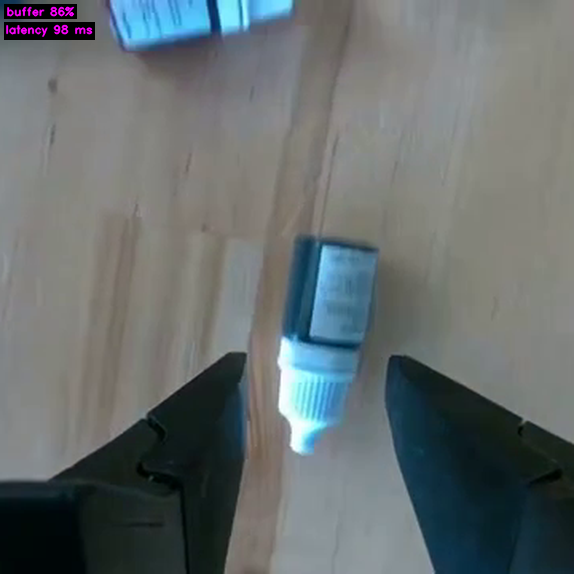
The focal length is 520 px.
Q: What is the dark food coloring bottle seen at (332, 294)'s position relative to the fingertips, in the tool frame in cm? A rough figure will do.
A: Go 0 centimeters right, 2 centimeters up and 1 centimeter forward.
